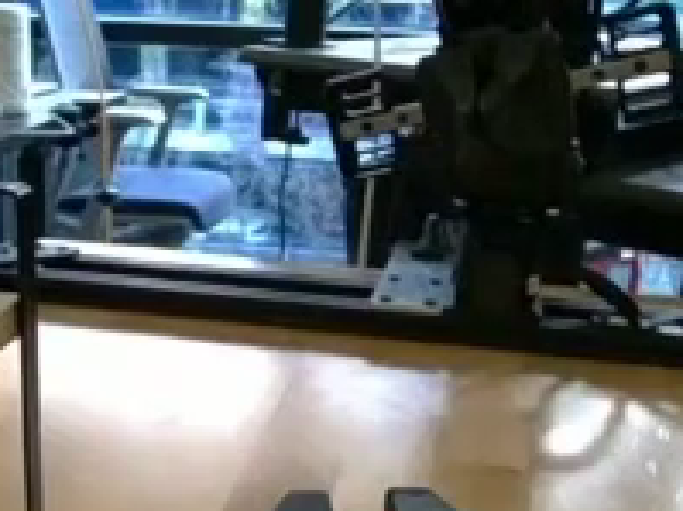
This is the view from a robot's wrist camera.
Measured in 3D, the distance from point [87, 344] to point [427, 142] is 10.4 inches.
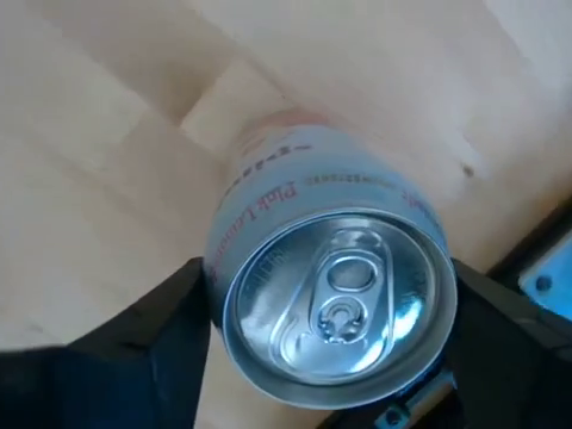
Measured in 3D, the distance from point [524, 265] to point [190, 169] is 7.4 inches.
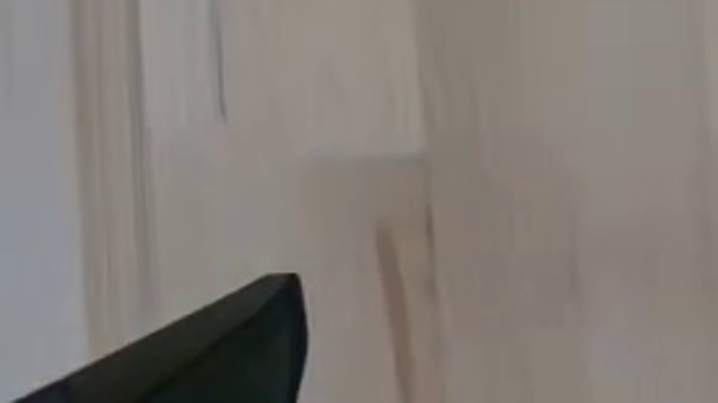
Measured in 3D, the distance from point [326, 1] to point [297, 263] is 3.5 inches.
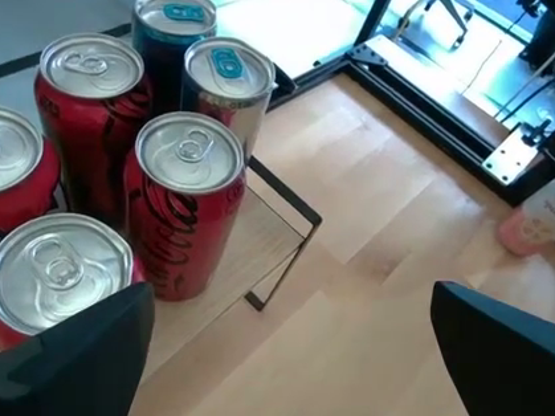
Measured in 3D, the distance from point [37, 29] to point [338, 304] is 78.4 inches.
